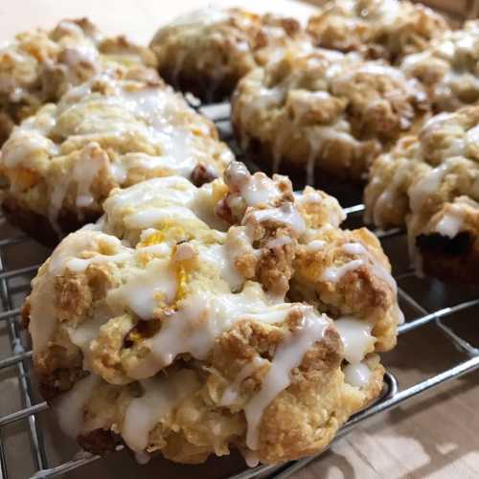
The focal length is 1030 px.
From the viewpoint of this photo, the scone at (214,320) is 0.219 meters away.
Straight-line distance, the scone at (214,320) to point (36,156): 0.097 meters.
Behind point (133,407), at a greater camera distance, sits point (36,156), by 0.074 meters.
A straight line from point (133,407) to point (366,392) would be 0.053 meters long.
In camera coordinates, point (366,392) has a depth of 0.231 meters.
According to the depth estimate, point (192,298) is 0.221 meters from the camera.
